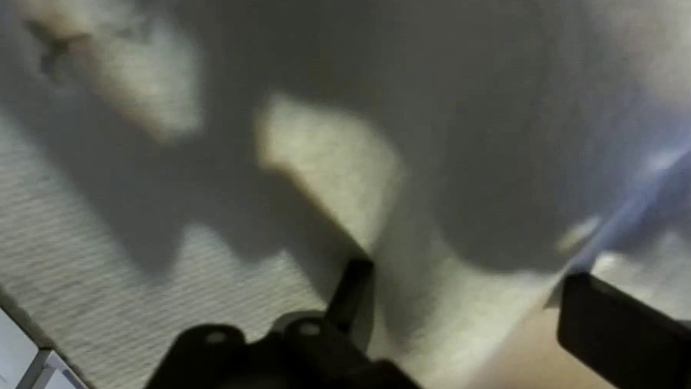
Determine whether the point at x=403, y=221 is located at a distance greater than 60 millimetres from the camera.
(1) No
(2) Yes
(2) Yes
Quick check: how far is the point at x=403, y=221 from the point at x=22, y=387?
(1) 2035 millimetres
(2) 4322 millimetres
(1) 2035 millimetres
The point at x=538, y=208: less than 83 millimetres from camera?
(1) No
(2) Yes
(1) No
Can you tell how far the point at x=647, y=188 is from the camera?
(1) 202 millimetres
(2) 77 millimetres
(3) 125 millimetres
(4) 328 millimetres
(3) 125 millimetres
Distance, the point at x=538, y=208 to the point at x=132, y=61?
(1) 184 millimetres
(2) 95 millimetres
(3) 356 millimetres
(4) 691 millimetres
(2) 95 millimetres
